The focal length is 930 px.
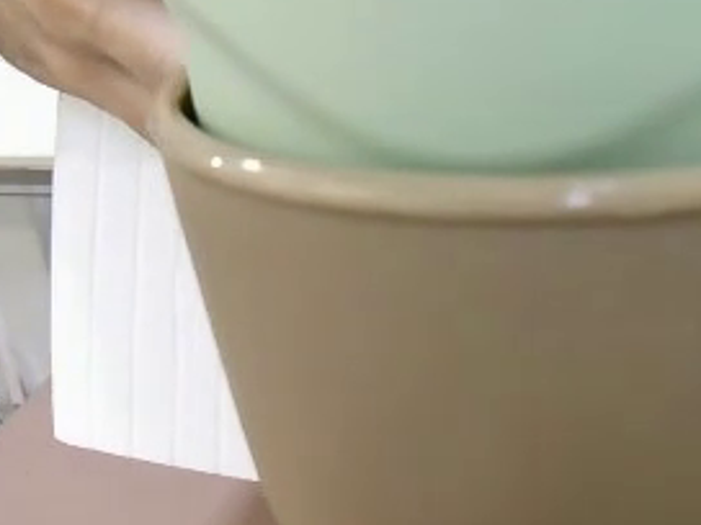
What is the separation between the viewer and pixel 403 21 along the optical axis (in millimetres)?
60

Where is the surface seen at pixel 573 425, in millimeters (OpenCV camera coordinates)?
(16, 12, 65)

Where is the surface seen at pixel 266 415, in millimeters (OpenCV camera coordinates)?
(-8, 13, 82)

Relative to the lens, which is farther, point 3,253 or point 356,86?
point 3,253

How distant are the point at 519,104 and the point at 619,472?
0.029m

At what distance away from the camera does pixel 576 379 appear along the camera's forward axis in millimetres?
63

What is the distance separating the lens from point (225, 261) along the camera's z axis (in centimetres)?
7.4

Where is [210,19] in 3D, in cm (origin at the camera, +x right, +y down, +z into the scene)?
(-1.1, -1.8, 6.9)

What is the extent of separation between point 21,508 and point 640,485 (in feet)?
1.518

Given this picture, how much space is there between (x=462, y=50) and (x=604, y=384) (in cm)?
2.5

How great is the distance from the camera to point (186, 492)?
473 millimetres

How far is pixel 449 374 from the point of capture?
0.066 m

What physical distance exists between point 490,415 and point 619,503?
13mm

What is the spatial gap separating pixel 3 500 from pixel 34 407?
9.4 centimetres

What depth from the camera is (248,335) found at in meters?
0.077

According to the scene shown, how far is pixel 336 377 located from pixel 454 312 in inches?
0.50

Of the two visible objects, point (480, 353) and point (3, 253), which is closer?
point (480, 353)

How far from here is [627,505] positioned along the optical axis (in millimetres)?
68

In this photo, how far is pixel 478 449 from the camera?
69 mm

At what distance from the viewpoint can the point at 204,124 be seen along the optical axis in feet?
0.250
